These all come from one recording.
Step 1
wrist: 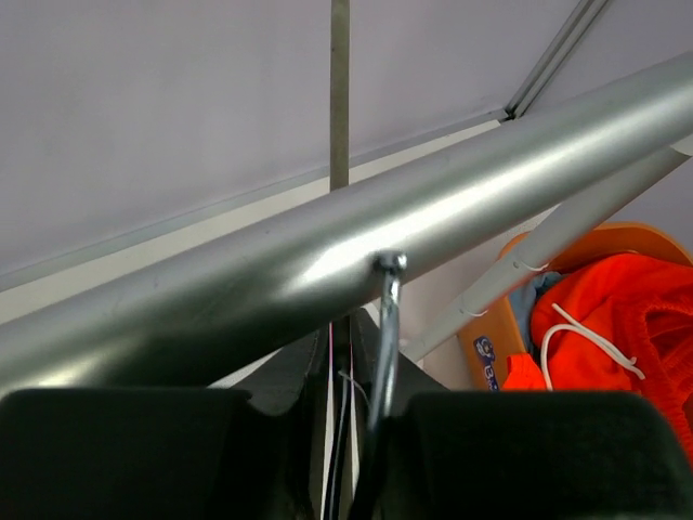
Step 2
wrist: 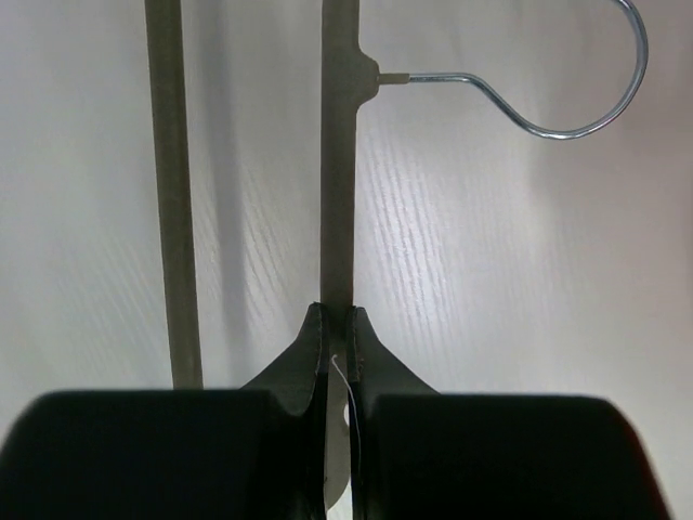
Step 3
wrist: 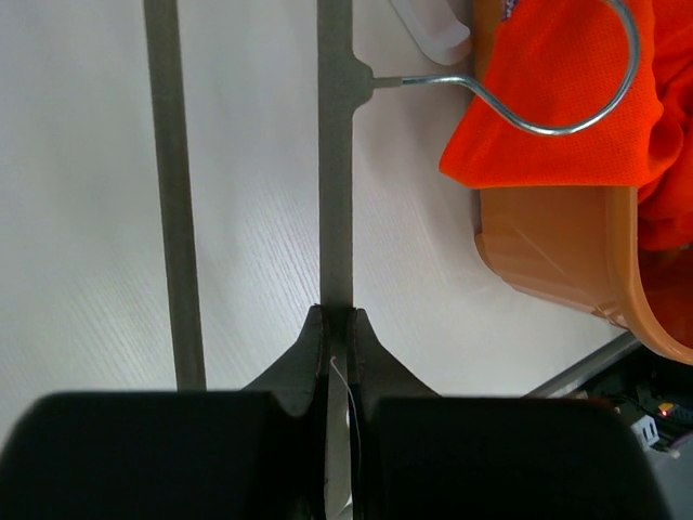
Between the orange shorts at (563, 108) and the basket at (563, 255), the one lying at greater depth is the basket.
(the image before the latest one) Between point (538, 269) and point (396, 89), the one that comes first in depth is point (396, 89).
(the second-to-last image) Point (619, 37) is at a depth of 18.4 centimetres.
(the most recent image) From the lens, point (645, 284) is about 36.1 centimetres away.
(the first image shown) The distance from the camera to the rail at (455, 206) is 9.2 centimetres.
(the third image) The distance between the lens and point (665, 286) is 34.4 centimetres.
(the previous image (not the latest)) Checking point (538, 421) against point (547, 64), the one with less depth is point (538, 421).
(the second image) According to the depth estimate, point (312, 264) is 20.7 centimetres from the camera.
